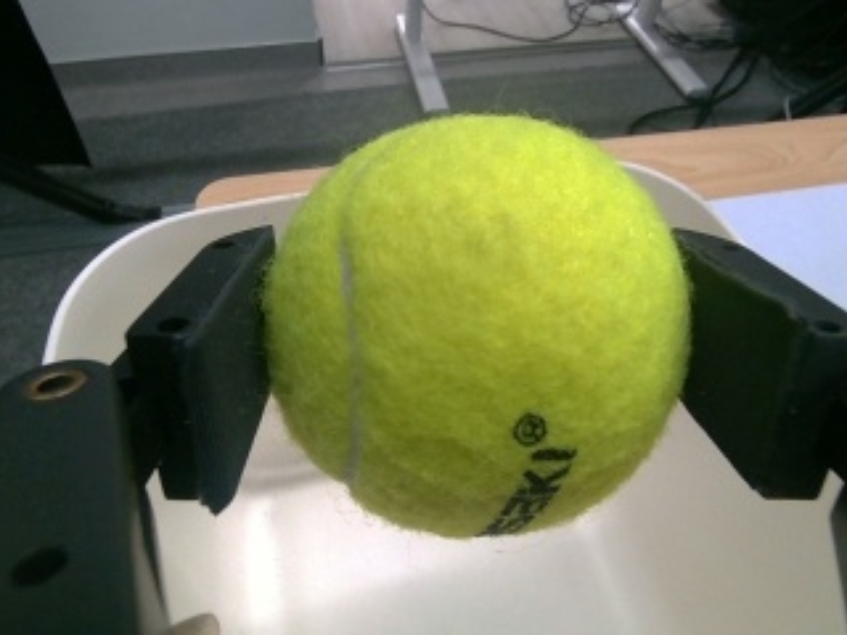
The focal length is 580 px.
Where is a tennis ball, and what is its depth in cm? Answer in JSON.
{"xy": [475, 289], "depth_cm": 7.7}
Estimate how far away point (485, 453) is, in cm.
8.1
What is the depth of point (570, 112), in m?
1.599
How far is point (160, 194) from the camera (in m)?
1.289
